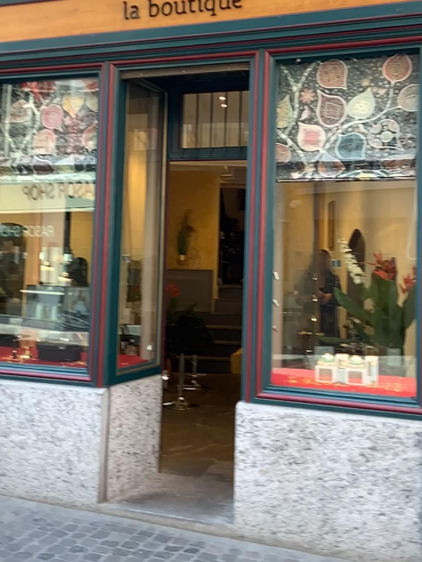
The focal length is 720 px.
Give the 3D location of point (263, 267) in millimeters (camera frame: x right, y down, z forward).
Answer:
(308, -80, 4262)

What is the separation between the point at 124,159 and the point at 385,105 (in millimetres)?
1710

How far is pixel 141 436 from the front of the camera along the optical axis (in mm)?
4855

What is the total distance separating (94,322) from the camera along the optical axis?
4.73 m

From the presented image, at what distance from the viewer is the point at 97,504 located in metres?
4.61

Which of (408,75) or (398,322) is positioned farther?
(398,322)

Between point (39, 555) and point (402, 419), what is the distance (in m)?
2.03

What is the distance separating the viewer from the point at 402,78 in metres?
4.06

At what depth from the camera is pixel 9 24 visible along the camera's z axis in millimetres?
4773

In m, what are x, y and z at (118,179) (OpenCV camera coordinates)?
(-0.61, -0.66, 4.69)

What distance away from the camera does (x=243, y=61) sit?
4.31 m

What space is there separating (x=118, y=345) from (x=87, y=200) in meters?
1.01

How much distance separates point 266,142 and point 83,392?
1.96 m

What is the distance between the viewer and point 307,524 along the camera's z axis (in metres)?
4.12

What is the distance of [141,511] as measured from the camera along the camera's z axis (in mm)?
4526

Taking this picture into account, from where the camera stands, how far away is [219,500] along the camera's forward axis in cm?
467

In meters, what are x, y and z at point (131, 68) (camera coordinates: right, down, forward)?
(-0.51, -1.37, 4.56)

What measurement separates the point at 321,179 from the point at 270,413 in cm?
140

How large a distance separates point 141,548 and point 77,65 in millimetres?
2996
